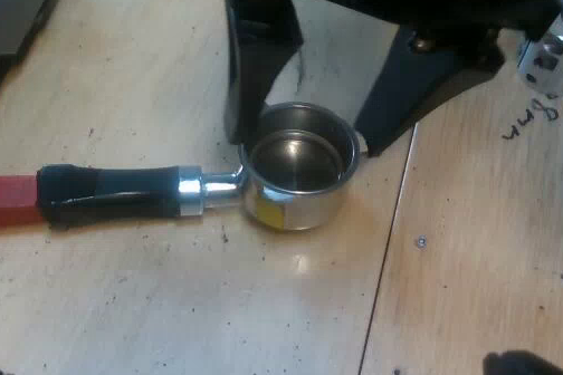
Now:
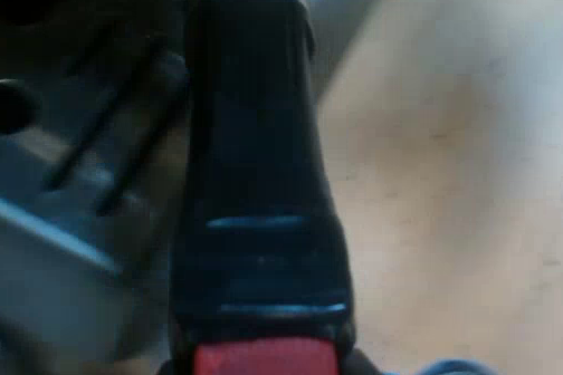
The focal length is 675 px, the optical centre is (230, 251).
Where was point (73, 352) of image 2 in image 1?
out of view
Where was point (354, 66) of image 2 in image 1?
out of view
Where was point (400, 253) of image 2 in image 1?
[6, 303]
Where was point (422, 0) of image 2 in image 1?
[34, 91]
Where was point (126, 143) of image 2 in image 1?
out of view
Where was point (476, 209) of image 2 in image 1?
[67, 252]
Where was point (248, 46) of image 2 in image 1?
out of view
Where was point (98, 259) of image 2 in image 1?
out of view
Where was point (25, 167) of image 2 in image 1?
out of view
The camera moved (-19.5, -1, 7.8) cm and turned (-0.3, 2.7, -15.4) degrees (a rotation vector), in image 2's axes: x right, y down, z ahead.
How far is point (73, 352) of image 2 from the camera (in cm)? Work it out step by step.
Same point in image 1: out of view, so can't triangulate
Estimated depth ~ 17.3 cm
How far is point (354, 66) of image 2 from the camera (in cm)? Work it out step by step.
Same point in image 1: out of view, so can't triangulate
Estimated depth ~ 29.6 cm
